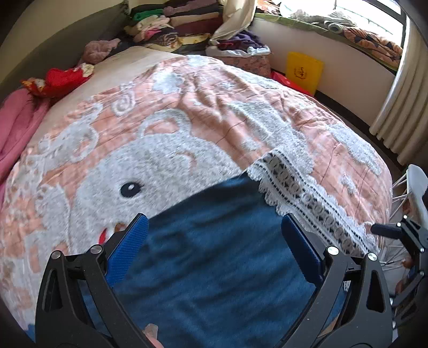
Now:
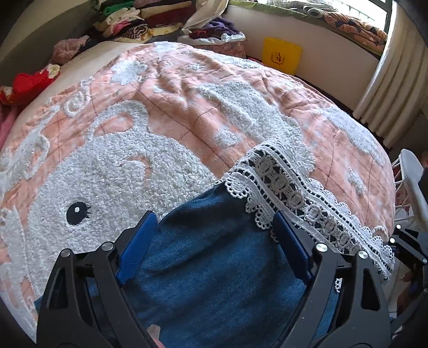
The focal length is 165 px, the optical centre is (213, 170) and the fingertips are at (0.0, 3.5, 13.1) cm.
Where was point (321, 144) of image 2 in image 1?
[321, 154]
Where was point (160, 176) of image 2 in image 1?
[203, 166]
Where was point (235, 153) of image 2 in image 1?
[255, 155]
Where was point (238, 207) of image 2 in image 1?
[254, 187]
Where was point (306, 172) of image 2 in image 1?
[305, 172]
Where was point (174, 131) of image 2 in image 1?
[212, 137]
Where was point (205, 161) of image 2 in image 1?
[234, 159]
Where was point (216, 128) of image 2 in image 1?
[243, 137]
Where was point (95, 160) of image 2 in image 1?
[148, 152]
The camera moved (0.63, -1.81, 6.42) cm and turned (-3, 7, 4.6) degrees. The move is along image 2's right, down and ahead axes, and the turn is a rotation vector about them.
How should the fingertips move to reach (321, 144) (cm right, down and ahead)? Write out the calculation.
Match in image 1: (321, 154)
Lens distortion: too large to triangulate
Depth by eye ≈ 16.6 cm
Right of the camera ≈ 13.0 cm
Down from the camera ≈ -3.1 cm
From the fingertips = (right, down, depth) - fingertips = (13.0, -3.1, 16.6) - (0.0, 3.5, 13.1) = (13.0, -6.6, 3.5) cm
If I closed now, would that point be between the fingertips? no
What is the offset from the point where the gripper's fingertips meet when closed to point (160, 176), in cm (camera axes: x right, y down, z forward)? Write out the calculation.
Match in image 1: (203, 166)
Lens distortion: small
Without the rotation = (203, 166) rotated by (3, -7, -4.6) degrees = (182, 159)
Disparity in x = 182 - 160 = 22 px
Pixels from centre = 182 - 213 = -31 px
Depth = (focal length · move right - pixels from centre · move ahead) / disparity = (165 · 0.63 - (-31) · 6.42) / 22 = (103.95 - (-199.02)) / 22 = 302.97 / 22 = 13.8 cm
Right of the camera = (x - centre x) · depth / focal length = (160 - 213) · 13.8 / 165 = -4.4 cm
Down from the camera = (y - centre y) · depth / focal length = (176 - 170) · 13.8 / 165 = 0.5 cm
From the fingertips = (right, down, depth) - fingertips = (-4.4, 0.5, 13.8) - (0.0, 3.5, 13.1) = (-4.4, -3.0, 0.7) cm
If I closed now, would that point be between the fingertips? no
